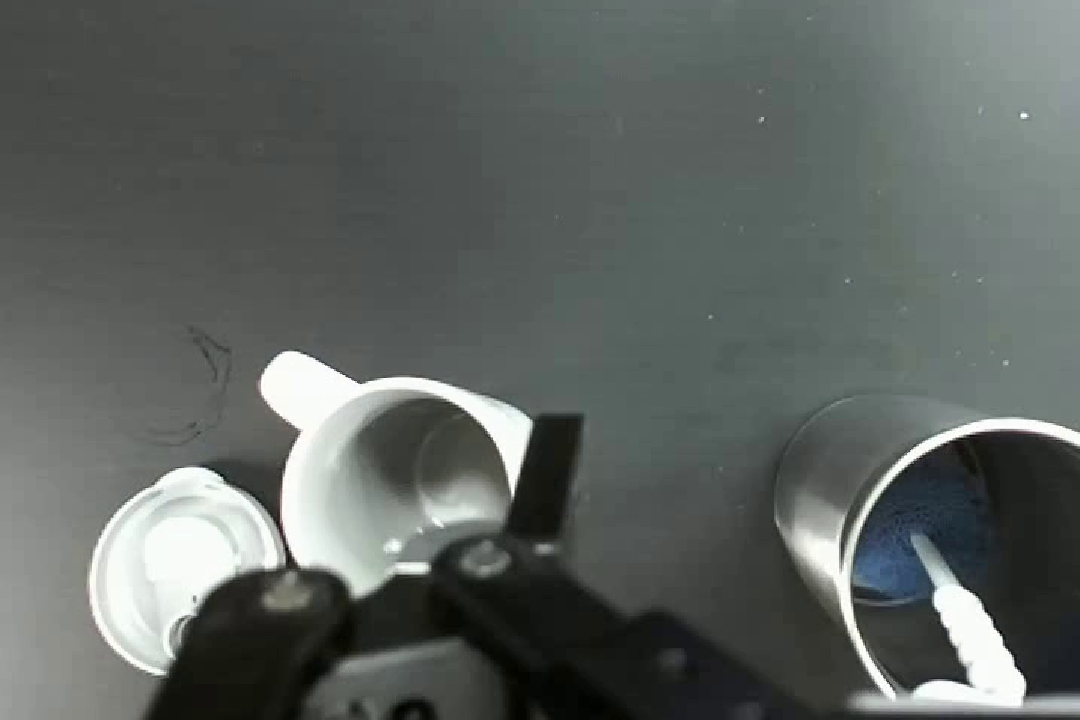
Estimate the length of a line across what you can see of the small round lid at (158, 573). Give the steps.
Actual span ≈ 8.6 cm
Endpoints: (100, 627), (246, 494)
Span in the image = √((246 − 100)² + (627 − 494)²) = 197 px
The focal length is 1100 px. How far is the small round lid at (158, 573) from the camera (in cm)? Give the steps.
Distance from the camera = focal length × actual span / span in the image = 1100 × 8.6 / 197 = 48.0 cm
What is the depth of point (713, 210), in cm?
51.8
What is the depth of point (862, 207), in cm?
51.6
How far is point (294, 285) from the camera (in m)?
0.524
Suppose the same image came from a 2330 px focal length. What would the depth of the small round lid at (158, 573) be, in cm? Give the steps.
Distance from the camera = focal length × actual span / span in the image = 2330 × 8.6 / 197 = 101.7 cm
